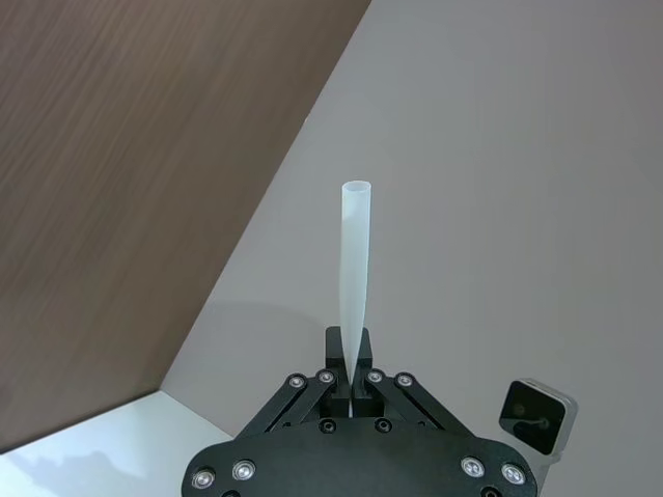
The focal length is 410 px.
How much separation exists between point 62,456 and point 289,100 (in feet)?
1.960

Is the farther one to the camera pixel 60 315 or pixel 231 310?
pixel 231 310

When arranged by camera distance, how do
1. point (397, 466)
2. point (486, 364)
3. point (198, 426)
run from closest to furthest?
point (397, 466) → point (486, 364) → point (198, 426)

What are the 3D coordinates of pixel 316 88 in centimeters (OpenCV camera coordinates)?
(-2.7, -29.9, 76.2)

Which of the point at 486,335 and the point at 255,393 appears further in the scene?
the point at 255,393

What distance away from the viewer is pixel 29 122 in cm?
30.2

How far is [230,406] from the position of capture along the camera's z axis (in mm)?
760

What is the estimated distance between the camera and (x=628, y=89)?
66.0 centimetres

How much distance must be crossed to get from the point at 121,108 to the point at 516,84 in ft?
2.045

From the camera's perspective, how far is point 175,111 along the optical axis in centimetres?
44.3

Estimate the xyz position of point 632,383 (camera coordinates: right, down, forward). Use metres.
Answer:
(0.463, 0.208, 0.621)

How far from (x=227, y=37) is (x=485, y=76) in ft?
1.522

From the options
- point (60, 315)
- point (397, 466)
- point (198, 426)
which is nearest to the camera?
point (397, 466)

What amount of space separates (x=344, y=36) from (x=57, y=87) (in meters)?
0.576

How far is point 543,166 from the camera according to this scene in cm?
68.0

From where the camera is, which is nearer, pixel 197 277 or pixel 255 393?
pixel 197 277

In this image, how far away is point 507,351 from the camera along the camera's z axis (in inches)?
26.07

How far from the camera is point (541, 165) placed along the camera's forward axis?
2.233 ft

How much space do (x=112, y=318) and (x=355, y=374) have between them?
0.474 metres

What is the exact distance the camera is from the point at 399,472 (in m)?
0.099

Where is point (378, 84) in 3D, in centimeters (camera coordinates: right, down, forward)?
(8.6, -30.1, 74.8)

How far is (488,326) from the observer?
67.3 centimetres

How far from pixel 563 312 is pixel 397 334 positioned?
0.882 feet
